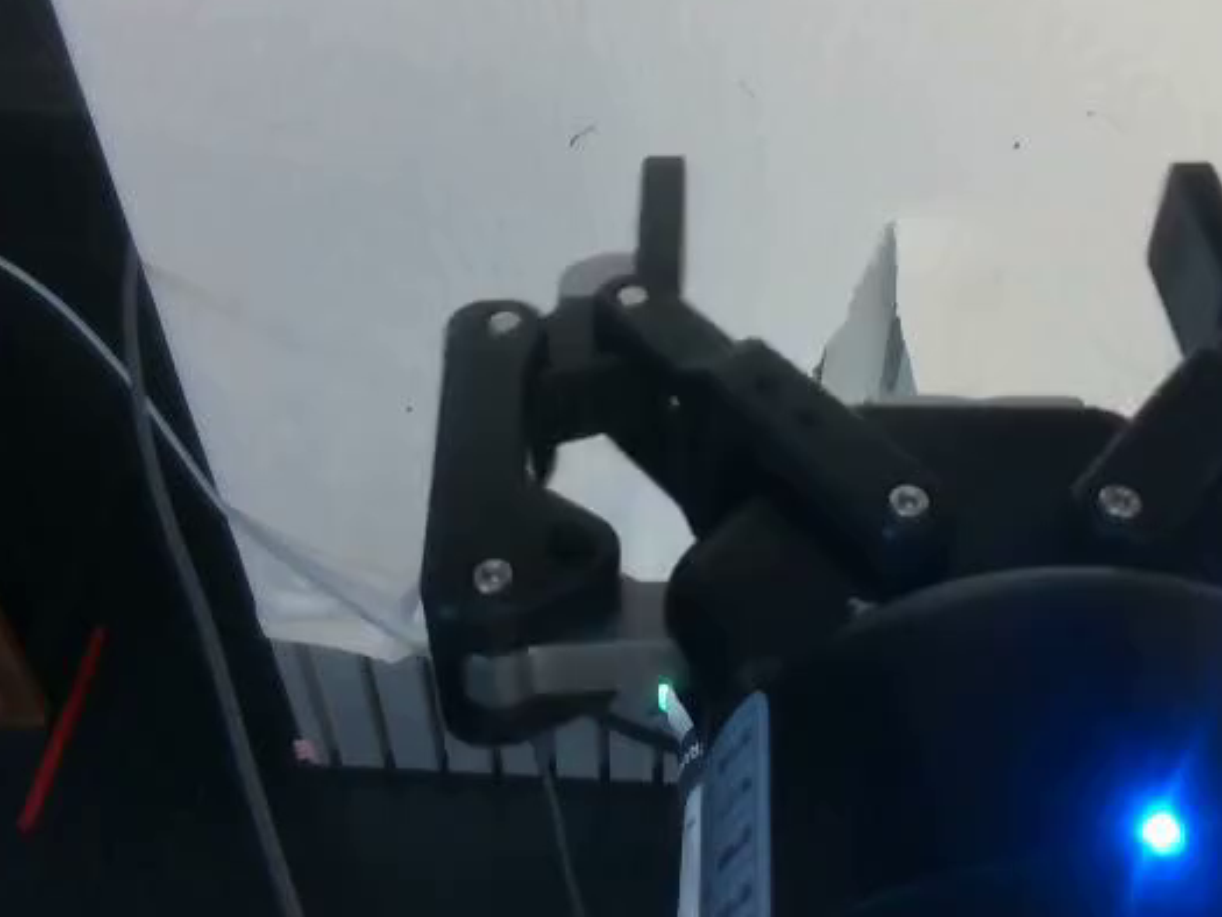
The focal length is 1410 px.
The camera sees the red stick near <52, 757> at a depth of 1059 mm.
